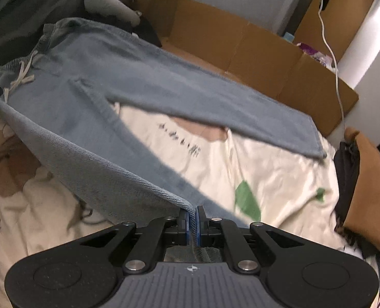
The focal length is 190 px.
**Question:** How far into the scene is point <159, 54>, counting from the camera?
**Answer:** 21.5 in

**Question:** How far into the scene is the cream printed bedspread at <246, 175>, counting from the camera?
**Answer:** 14.1 in

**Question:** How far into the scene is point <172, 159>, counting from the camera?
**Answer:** 13.4 in

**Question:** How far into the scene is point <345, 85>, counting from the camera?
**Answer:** 17.0 in

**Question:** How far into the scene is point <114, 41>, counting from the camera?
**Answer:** 19.1 in

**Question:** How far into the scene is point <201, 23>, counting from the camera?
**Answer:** 24.4 in

